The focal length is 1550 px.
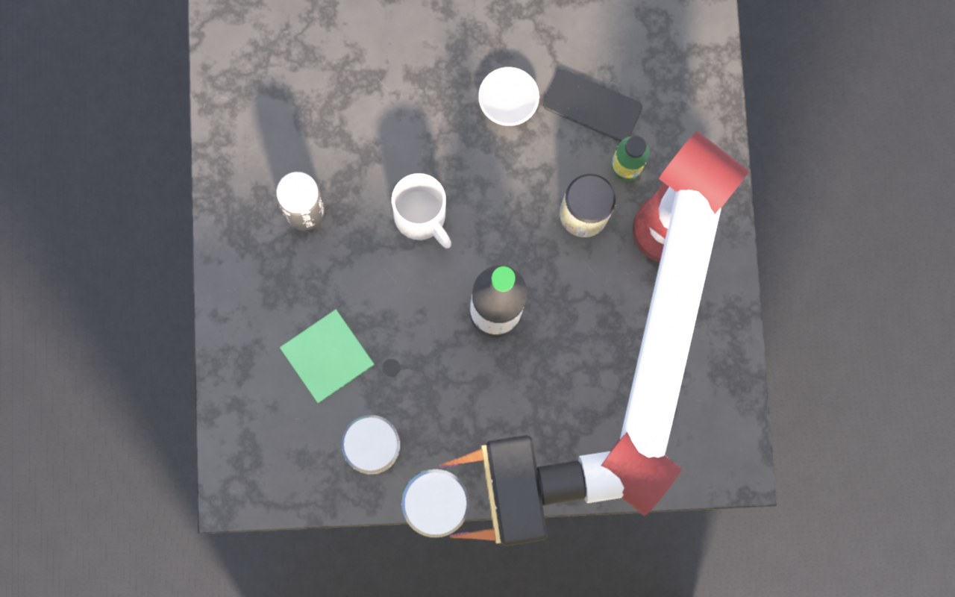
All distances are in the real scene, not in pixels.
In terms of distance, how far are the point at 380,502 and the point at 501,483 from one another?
385mm

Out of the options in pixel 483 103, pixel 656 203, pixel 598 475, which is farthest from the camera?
pixel 483 103

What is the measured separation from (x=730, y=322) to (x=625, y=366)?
17.3cm

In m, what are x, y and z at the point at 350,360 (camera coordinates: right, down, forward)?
(-0.189, 0.093, 2.309)

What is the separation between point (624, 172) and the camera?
2330 millimetres

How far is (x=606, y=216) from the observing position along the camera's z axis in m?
2.25

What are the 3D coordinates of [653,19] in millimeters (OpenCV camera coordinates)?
(274, -434, 2414)

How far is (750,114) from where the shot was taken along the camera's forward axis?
336.7 cm

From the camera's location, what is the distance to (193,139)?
7.756 ft

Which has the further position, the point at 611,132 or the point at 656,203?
the point at 611,132

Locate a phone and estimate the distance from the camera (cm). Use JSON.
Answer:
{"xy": [592, 105], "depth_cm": 238.1}

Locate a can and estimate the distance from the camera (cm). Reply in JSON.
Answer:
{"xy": [435, 503], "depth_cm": 194.3}

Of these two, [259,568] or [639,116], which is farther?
[259,568]

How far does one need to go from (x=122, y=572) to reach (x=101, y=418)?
0.32 metres

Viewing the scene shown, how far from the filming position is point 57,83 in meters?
3.34

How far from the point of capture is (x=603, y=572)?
320.0 cm

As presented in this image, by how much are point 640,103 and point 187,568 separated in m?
1.44

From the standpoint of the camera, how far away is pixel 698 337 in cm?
233.5

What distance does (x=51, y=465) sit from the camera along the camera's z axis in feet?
10.52
